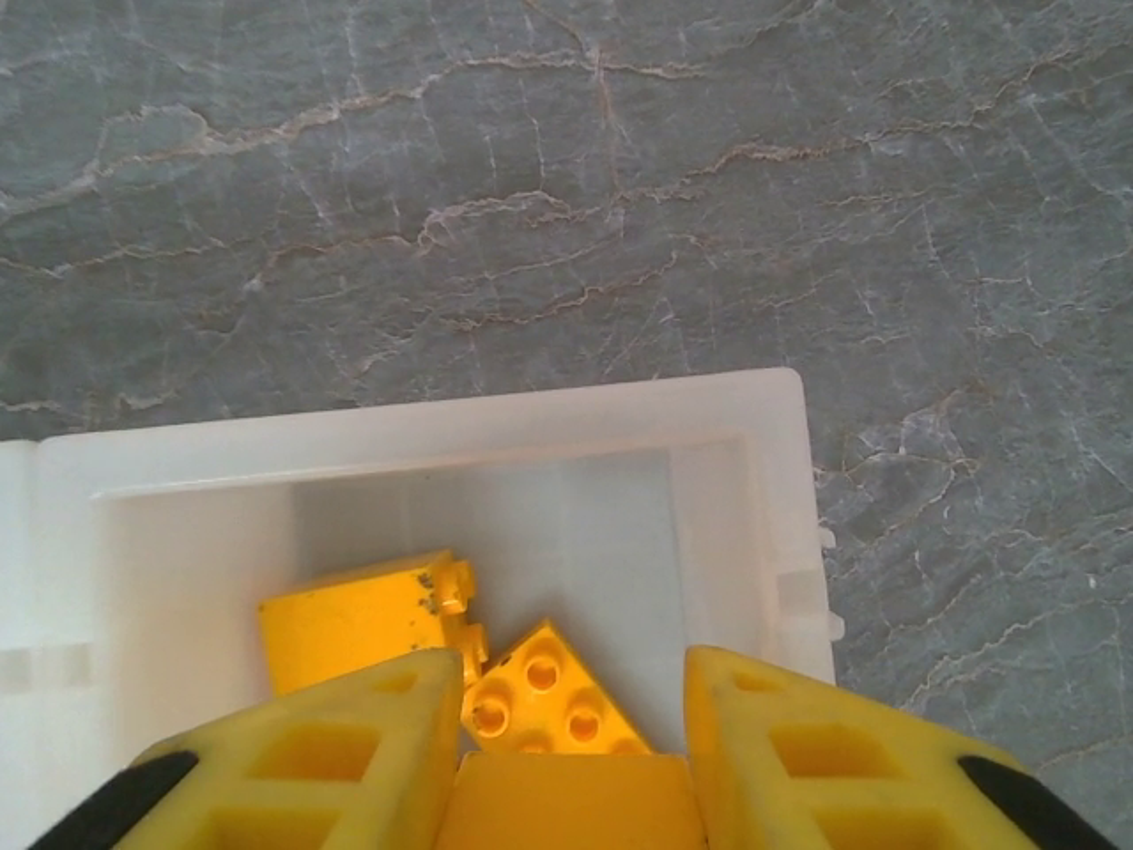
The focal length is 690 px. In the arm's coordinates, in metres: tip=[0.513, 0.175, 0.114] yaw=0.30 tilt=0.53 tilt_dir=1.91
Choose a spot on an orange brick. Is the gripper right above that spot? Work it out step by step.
Orange brick: at (567, 808)
Spot straight below the gripper: (584, 580)
Gap right in the image: about -0.001 m
Gap up in the image: about -0.014 m
Image right, in the arm's axes = (cos(yaw), sin(yaw)) = (cos(0.30), sin(0.30)) = (0.955, 0.296)
Image up, in the arm's axes = (-sin(yaw), cos(yaw)) = (-0.296, 0.955)
Move = gap right * image right + gap up * image up = -0.001 * (0.955, 0.296) + (-0.014) * (-0.296, 0.955) = (0.003, -0.014) m
Target = tip + move = (0.513, 0.175) + (0.003, -0.014) = (0.516, 0.161) m
Length of the move = sqrt(0.003^2 + (-0.014)^2) = 0.014 m
Lined up (within 0.02 m)? 0.014 < 0.02, so yes
